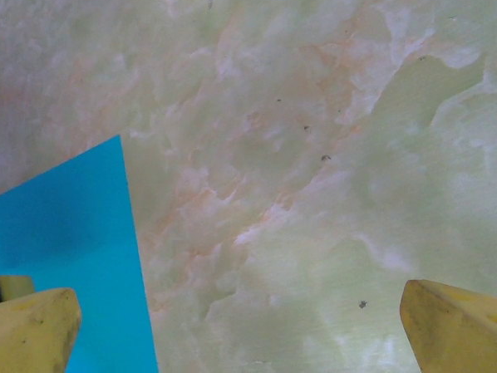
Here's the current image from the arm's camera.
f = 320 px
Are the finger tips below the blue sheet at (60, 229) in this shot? Yes.
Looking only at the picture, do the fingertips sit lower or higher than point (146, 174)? The fingertips are lower in the picture.
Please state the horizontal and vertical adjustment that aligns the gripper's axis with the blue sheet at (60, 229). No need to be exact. Move the gripper 14 centimeters to the left and 8 centimeters down.
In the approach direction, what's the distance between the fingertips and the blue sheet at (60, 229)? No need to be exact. 15 centimeters from the fingertips.
